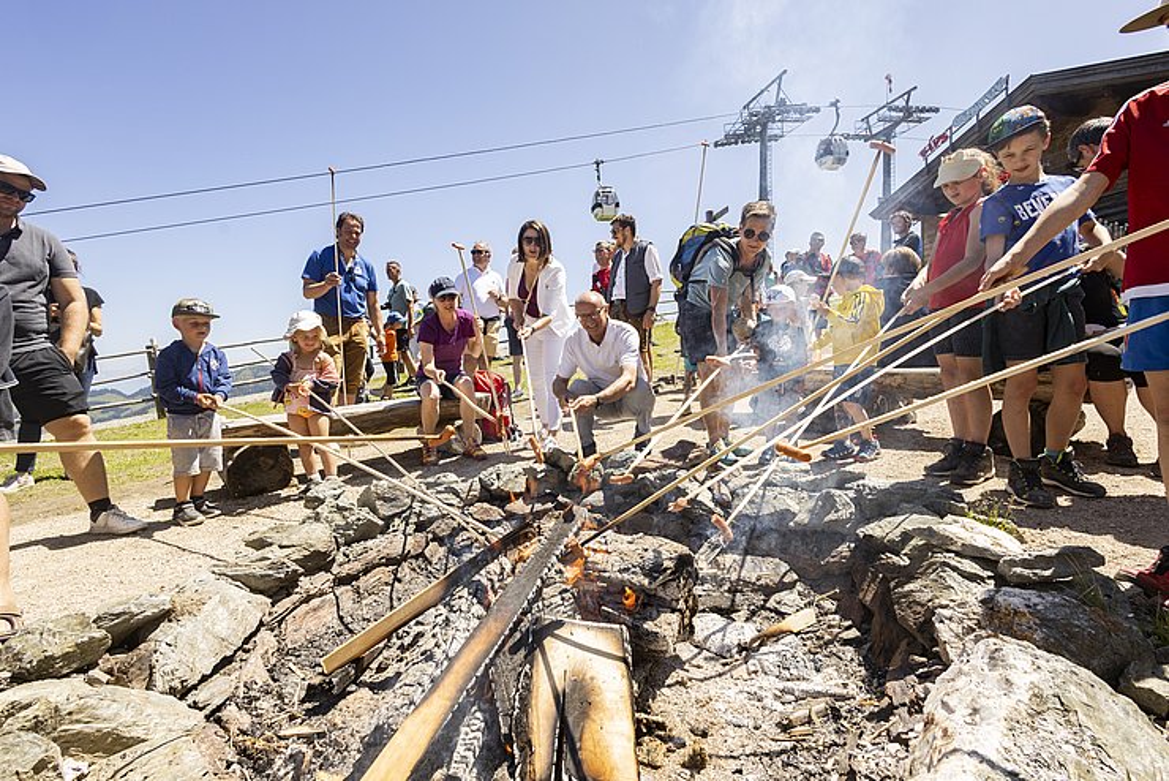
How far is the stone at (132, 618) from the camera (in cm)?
275.0
